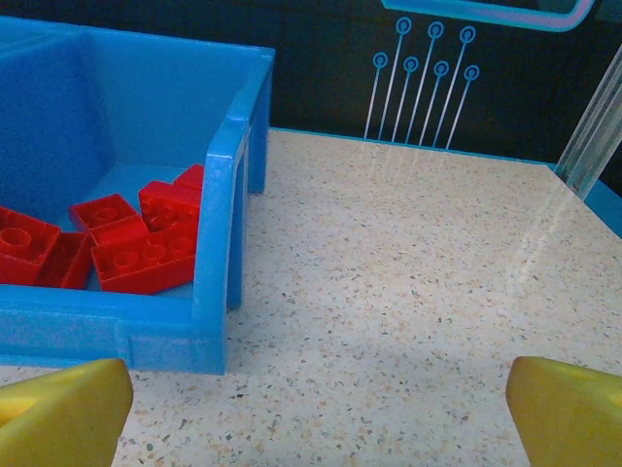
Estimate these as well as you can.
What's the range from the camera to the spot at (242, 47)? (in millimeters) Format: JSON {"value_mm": 291}
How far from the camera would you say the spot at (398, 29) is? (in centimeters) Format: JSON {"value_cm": 42.9}
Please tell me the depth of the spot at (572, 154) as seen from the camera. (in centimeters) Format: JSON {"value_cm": 48.4}
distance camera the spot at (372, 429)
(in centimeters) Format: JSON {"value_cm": 17.8}
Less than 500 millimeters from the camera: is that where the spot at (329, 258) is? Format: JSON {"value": true}
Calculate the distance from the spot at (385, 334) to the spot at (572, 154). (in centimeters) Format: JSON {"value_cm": 42.3}
